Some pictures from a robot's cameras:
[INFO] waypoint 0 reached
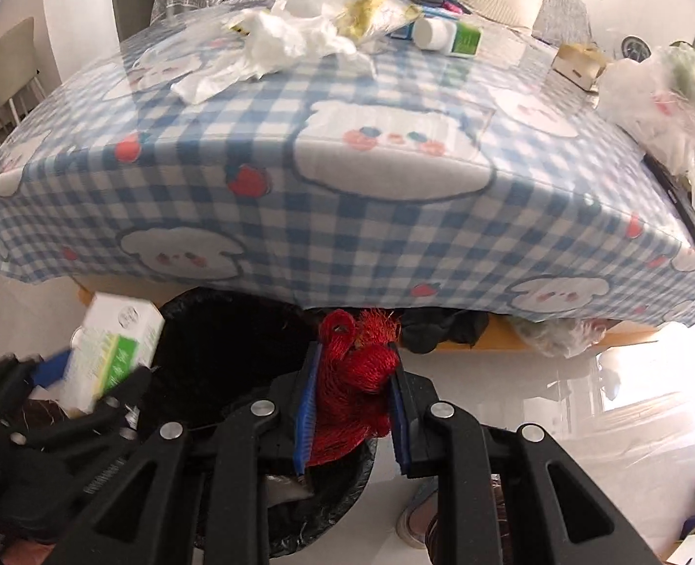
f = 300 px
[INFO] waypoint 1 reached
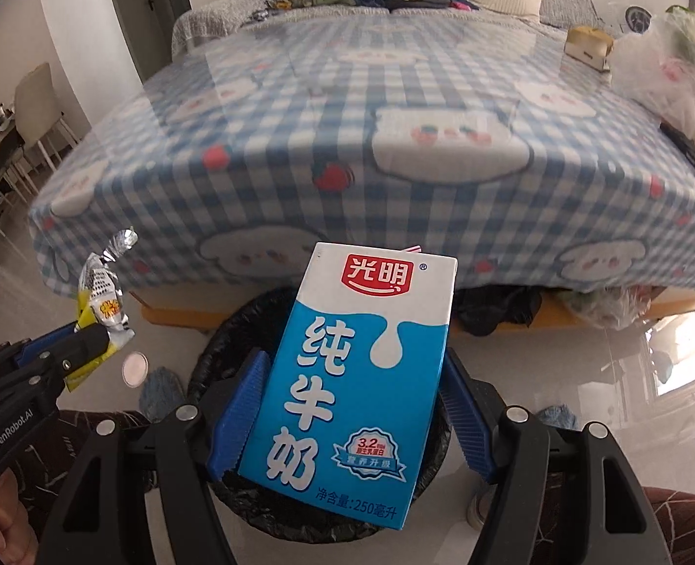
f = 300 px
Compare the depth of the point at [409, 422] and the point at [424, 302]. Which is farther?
The point at [424, 302].

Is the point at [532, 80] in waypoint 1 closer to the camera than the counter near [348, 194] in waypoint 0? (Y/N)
N.

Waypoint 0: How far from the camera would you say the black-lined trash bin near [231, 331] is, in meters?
0.346m.

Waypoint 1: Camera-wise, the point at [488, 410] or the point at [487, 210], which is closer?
The point at [488, 410].

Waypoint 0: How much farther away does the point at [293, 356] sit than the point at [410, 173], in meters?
0.204m.

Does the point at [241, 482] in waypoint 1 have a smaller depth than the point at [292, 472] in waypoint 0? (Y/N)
N.

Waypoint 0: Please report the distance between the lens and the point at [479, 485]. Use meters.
0.047m.

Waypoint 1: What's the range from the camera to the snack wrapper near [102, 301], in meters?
0.130m.

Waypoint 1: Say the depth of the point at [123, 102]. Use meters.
0.341m.

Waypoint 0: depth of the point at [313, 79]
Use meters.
0.168m.

